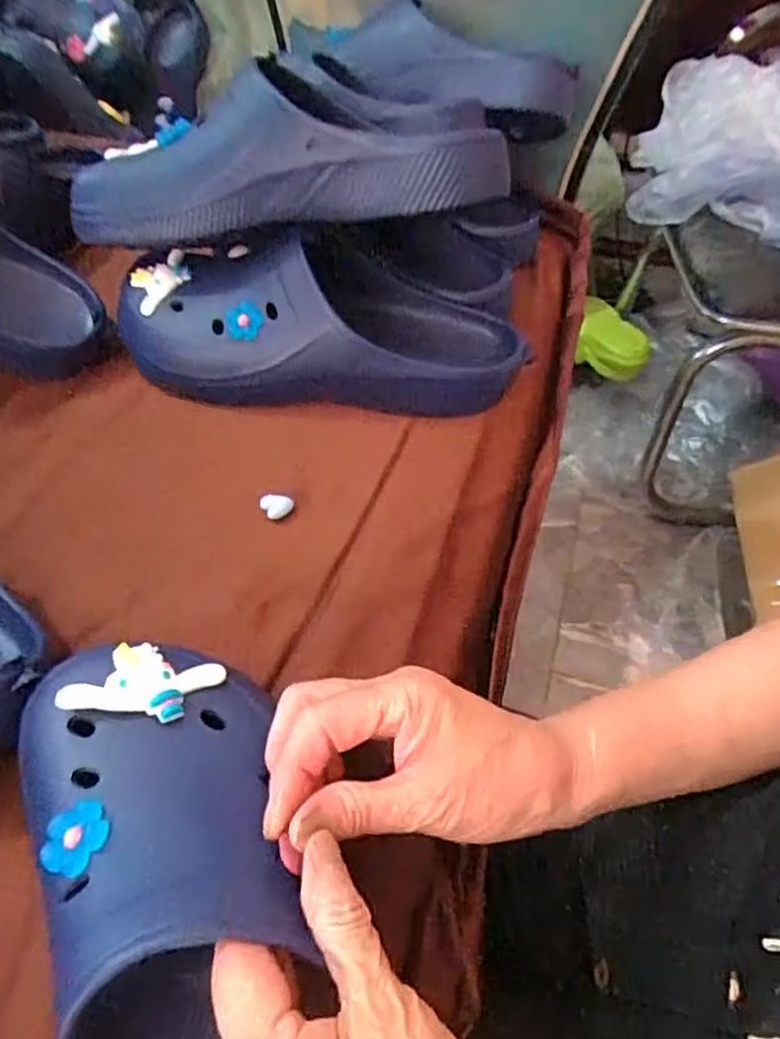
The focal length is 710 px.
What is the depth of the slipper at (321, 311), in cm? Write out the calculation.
Edge pixels: (116, 316), (523, 339)
True size across the view ≈ 28.6 cm
Size in pixels = √((523 − 116)² + (339 − 316)²) = 408 px
Distance from the camera = focal length × true size ÷ size in pixels = 710 × 28.6 ÷ 408 = 49.8 cm
